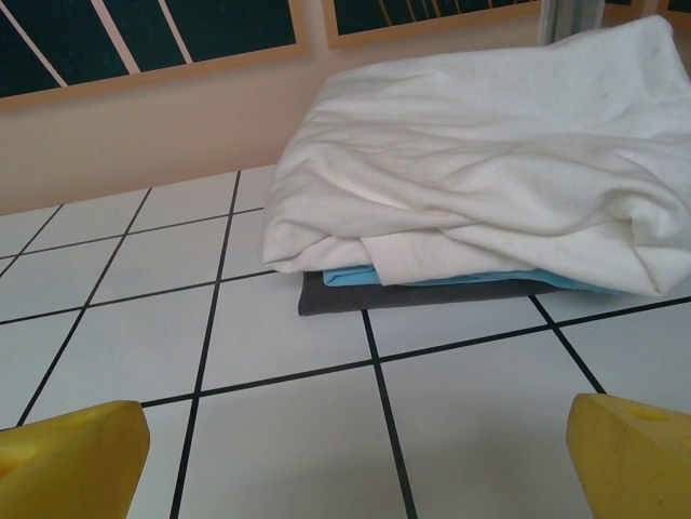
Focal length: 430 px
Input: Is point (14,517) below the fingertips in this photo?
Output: yes
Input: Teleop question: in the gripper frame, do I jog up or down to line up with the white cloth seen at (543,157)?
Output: up
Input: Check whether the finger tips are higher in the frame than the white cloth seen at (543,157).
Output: no
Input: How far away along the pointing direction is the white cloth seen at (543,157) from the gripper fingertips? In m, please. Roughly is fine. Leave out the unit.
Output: 0.13
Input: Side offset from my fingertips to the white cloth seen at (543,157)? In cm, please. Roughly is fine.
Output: 9 right
